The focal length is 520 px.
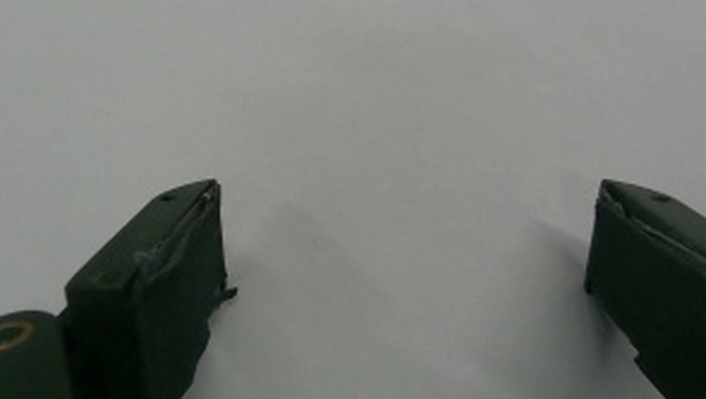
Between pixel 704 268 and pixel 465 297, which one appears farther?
pixel 465 297

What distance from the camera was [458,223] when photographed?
136 millimetres

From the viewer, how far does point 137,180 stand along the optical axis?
13.9 centimetres

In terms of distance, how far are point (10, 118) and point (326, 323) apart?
0.106 meters

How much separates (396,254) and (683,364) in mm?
68

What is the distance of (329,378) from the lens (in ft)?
0.398

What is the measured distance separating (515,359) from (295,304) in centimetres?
5.4

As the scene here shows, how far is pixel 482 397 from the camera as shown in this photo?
0.394 feet

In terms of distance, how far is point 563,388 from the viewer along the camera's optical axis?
0.396 feet

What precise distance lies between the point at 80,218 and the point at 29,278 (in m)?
0.018

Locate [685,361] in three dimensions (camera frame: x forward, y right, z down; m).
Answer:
(0.077, 0.050, 0.024)

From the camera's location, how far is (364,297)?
0.421ft

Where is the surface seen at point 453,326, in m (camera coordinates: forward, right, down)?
(0.126, 0.024, 0.031)

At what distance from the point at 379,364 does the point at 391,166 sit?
5.1 cm

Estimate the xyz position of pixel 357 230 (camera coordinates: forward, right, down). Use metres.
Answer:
(0.134, 0.001, 0.008)

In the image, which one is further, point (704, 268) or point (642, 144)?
point (642, 144)

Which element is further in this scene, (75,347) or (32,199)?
(32,199)

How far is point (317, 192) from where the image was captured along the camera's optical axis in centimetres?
13.8

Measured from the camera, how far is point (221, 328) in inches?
4.91

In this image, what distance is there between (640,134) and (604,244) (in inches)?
2.53

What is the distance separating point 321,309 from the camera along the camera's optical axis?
12.7 cm
